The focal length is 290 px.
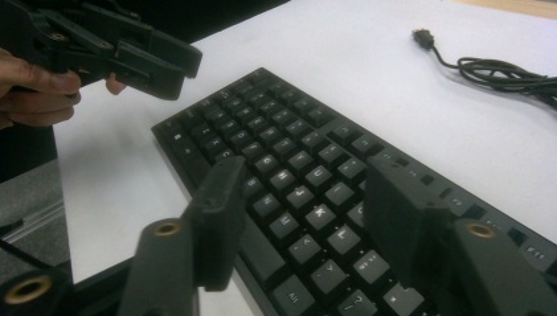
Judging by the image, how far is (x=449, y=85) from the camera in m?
0.260

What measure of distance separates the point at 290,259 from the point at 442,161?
0.131 metres

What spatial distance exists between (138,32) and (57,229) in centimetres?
112.1

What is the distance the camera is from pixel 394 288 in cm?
13.1

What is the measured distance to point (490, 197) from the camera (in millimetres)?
178

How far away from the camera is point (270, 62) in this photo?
1.124 ft

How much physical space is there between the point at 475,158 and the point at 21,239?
1.374 metres

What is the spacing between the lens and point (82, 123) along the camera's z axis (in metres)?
0.317

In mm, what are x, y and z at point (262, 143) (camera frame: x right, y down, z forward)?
(-12, -11, 219)

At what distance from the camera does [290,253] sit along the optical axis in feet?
0.502

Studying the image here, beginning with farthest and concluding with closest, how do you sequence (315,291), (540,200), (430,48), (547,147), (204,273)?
(430,48), (547,147), (540,200), (315,291), (204,273)

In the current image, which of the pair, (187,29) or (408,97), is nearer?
(408,97)

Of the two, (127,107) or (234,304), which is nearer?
(234,304)

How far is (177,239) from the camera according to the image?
6.4cm

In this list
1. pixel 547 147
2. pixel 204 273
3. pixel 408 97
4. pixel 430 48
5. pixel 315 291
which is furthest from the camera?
pixel 430 48

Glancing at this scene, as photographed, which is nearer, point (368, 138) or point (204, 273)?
point (204, 273)

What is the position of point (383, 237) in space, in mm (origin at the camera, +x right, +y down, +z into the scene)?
(31, 23, 84)

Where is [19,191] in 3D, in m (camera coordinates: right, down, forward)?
(-1.090, 0.139, 1.202)

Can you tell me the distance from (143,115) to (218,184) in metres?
0.263

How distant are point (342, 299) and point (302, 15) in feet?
1.329

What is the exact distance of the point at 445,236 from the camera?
0.068 metres

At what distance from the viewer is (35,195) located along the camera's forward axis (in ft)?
3.840
